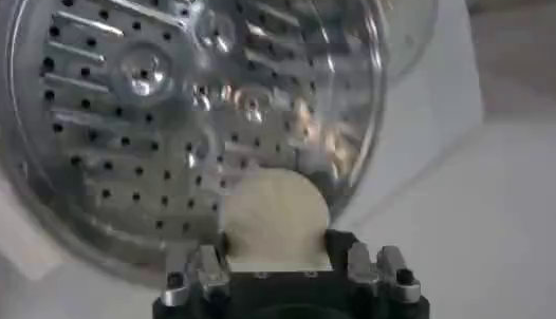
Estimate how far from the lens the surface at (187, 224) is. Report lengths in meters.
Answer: 0.327 meters.
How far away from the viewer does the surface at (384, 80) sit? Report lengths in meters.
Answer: 0.311 meters.
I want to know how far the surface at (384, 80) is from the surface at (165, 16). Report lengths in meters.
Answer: 0.193 meters.
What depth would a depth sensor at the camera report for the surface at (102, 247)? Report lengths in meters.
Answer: 0.225 meters.
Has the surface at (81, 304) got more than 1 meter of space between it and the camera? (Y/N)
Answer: N.
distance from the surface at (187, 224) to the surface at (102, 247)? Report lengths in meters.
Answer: 0.106 meters.
